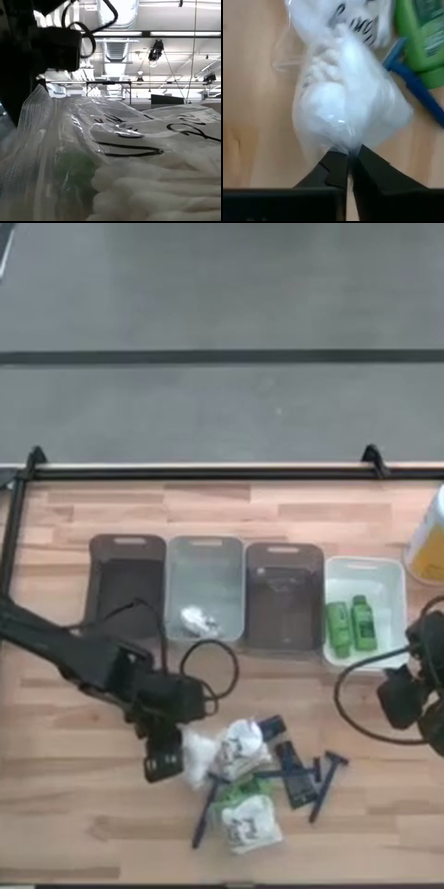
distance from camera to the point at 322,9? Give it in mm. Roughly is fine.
116 mm or so.

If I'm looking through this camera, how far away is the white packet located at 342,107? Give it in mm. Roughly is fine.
About 98 mm.

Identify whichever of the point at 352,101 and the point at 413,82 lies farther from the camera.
It would be the point at 413,82.

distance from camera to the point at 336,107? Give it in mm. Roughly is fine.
I'd say 97 mm.

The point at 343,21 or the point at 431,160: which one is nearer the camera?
the point at 343,21

